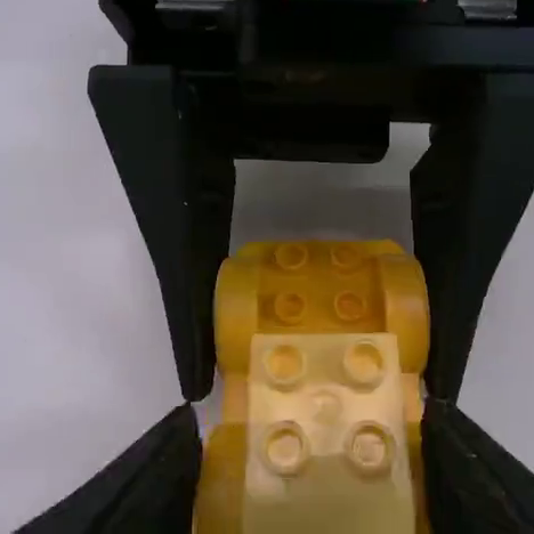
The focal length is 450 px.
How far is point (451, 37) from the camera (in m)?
0.092
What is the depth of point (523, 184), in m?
0.096
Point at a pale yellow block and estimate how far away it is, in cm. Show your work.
Pixel: (325, 379)
Edge pixels: (248, 433), (406, 433)
Size in pixels = 406 − 248 = 158 px
Actual size ≈ 3.2 cm
Depth = focal length × actual size ÷ size in pixels = 450 × 3.2 ÷ 158 = 9.1 cm
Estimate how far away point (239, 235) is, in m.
0.161
